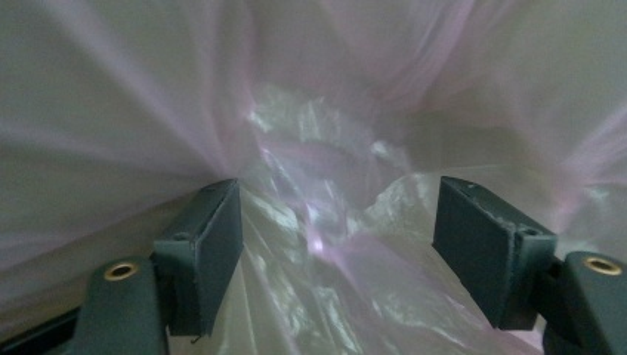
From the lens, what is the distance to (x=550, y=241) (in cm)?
6.6

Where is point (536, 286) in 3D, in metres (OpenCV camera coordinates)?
(0.048, 0.024, 0.069)

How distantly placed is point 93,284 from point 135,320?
0.047ft

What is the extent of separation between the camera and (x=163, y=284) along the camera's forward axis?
6.5 cm

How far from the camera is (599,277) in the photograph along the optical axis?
0.059 metres

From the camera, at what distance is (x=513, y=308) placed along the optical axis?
0.071m

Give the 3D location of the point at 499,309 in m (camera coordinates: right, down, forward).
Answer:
(0.042, 0.030, 0.073)

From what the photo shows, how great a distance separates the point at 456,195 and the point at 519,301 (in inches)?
1.18

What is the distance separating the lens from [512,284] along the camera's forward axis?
70mm

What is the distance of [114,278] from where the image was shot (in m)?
0.061

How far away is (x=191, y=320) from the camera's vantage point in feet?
0.228

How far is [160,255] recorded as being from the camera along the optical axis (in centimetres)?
6.6

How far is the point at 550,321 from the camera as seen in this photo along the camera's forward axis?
0.065m

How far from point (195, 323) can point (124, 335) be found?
0.88 inches

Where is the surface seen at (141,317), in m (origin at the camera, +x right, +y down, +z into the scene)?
(-0.028, 0.023, 0.052)
